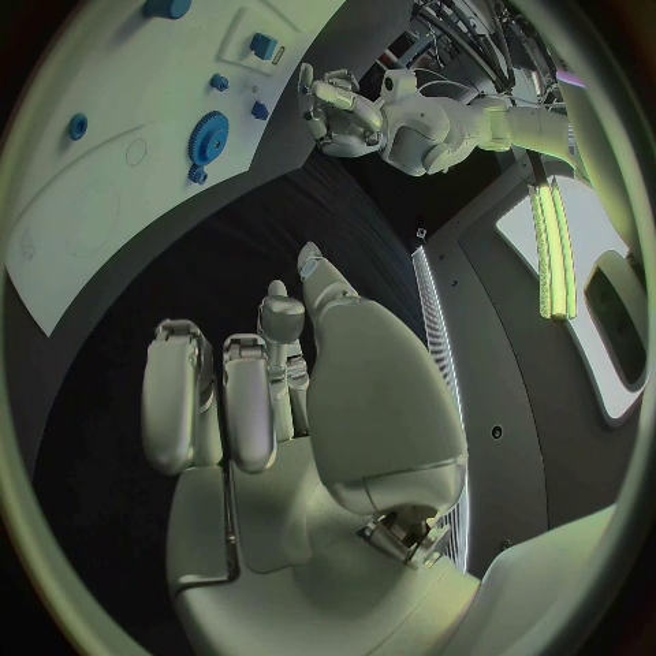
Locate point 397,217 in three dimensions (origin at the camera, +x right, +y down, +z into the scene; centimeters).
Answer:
(118.0, -139.0, 259.4)

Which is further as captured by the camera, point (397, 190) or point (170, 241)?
point (397, 190)

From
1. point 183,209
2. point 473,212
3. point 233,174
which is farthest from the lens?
point 473,212

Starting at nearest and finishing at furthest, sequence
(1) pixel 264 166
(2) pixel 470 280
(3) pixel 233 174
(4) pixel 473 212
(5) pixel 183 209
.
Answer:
(5) pixel 183 209 < (3) pixel 233 174 < (1) pixel 264 166 < (2) pixel 470 280 < (4) pixel 473 212

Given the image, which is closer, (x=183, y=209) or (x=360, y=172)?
(x=183, y=209)

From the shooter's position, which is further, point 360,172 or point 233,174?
point 360,172

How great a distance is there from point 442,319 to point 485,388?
2.680 ft

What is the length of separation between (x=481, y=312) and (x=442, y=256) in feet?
3.67

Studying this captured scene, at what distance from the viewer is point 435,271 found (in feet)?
7.20

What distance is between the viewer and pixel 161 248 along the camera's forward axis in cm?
21.8

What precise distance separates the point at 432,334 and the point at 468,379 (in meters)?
0.59

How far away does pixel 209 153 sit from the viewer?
16.4 cm

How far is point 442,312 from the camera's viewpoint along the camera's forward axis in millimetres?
1782

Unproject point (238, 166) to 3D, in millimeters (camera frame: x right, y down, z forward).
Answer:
(-158, -243, 275)

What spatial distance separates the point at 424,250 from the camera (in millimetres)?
2640

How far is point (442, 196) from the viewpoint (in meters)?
2.30

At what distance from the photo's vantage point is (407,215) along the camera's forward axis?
8.373 feet

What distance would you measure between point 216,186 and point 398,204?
9.640ft

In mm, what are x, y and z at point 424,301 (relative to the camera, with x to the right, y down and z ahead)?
(1259, -259, 2073)

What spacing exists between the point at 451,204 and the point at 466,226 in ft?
1.70

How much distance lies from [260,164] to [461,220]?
3117mm

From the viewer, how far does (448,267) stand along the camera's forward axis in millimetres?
2011

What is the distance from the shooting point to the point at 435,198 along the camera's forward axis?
7.704 ft
